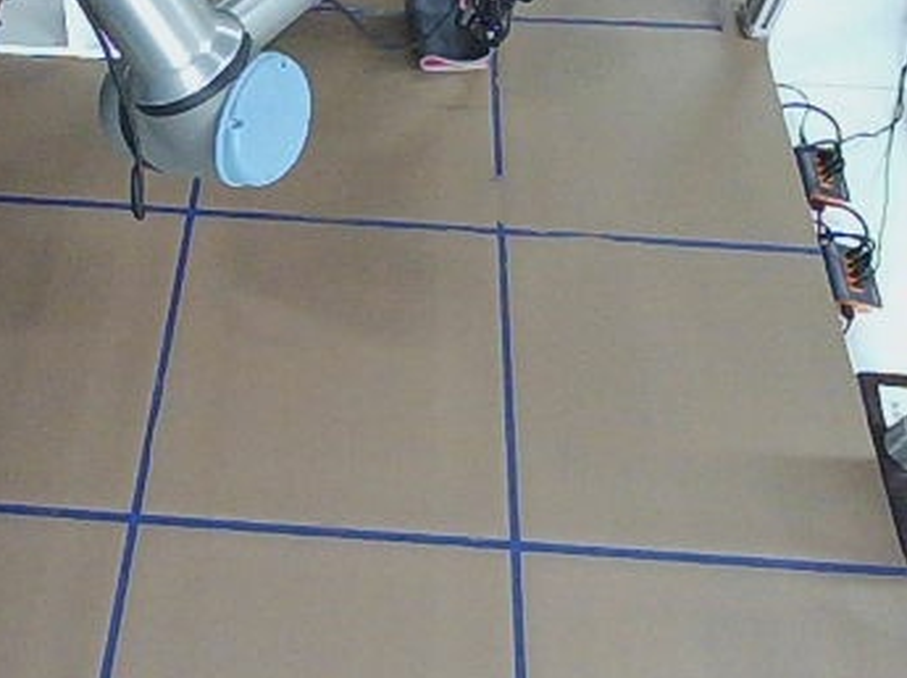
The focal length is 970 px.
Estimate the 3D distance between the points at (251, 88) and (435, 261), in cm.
48.5
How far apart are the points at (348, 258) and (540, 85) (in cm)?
41.2
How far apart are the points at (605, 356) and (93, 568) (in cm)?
62.0
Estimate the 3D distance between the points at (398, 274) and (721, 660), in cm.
53.8
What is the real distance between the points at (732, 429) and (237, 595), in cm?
57.2
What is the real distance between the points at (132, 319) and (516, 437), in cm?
46.9
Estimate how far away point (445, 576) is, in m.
0.989
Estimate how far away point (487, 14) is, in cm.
128.9
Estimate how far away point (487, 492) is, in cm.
104.0
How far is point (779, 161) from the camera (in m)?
1.306
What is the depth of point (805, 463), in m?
1.059
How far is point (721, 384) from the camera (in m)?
1.116
